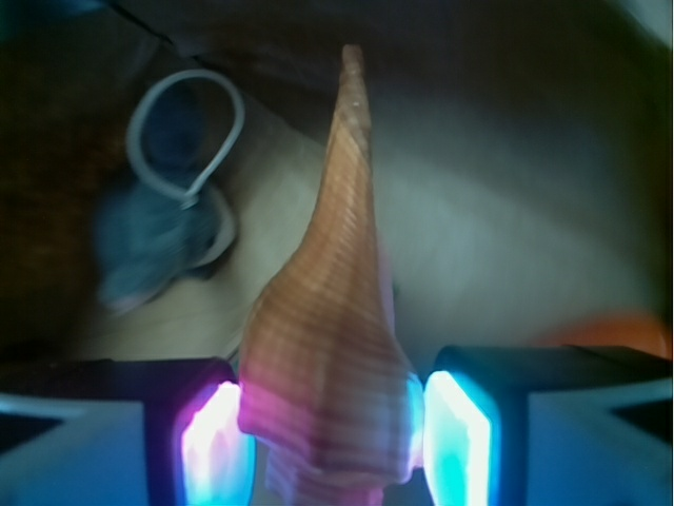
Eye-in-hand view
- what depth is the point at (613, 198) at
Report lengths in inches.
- 4.1 inches
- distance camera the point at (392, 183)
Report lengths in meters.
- 0.128 meters
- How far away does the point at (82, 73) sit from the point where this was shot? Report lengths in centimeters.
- 11.0 centimeters
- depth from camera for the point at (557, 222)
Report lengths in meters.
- 0.116 meters
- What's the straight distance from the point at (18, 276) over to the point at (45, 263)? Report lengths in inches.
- 0.5 inches
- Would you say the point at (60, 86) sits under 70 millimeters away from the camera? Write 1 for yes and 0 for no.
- 0
